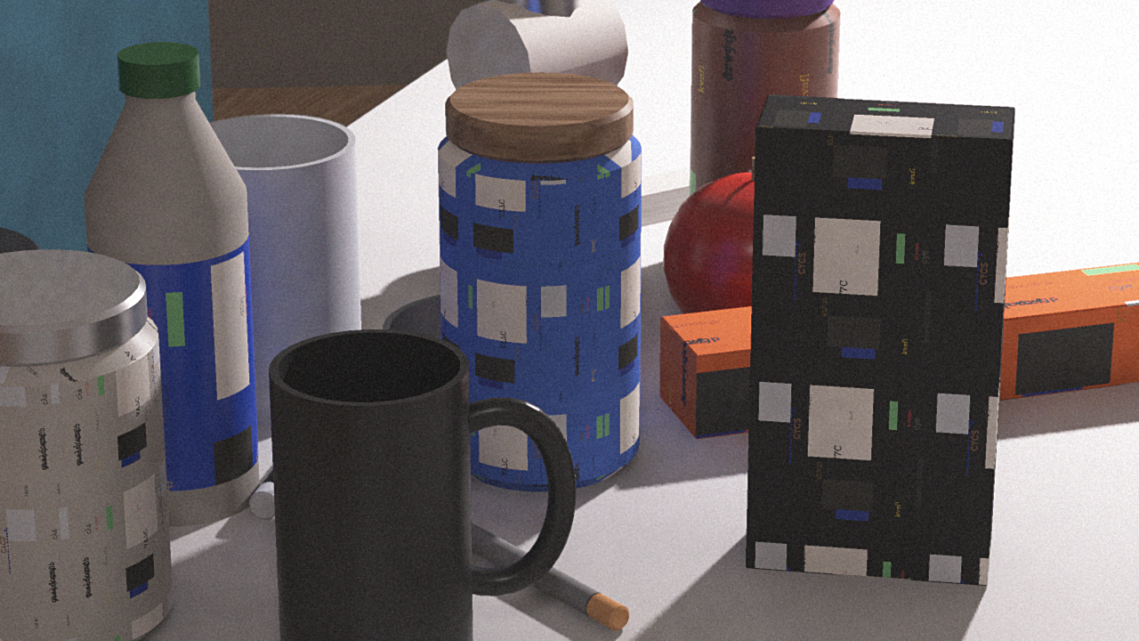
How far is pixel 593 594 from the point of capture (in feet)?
3.490

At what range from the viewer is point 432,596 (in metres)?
1.005

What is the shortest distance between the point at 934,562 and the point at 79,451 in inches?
12.44

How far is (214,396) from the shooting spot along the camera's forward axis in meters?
1.124

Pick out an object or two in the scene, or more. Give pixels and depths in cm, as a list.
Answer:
- mug [391,489]: 98.3 cm
- jar [545,265]: 112.5 cm

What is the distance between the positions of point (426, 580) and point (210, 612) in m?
0.109

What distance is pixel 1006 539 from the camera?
1.127 m

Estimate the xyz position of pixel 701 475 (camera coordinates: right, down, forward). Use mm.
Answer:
(53, 62, 1181)

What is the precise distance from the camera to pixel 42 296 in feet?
3.316

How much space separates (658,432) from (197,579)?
22.0 centimetres

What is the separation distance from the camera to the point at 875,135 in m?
1.033

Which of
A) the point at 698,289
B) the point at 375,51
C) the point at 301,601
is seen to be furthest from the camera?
the point at 375,51

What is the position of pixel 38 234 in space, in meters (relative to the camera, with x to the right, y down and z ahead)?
(-0.359, -0.058, 2.002)

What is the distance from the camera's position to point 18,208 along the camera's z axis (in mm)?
1973

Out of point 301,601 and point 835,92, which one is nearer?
point 301,601

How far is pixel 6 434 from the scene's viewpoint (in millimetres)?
995

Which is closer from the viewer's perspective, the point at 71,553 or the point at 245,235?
the point at 71,553

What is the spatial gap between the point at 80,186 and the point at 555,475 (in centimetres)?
108.9
